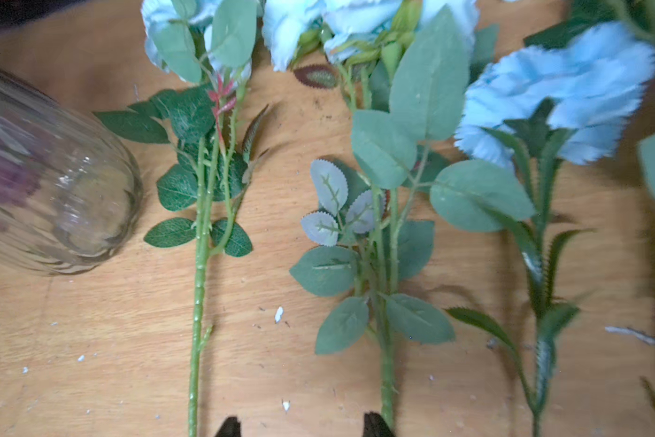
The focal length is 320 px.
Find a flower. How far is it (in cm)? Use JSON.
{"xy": [591, 75], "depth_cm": 12.1}
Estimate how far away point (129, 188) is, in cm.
21.7
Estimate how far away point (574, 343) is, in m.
0.143
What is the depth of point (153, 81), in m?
0.263
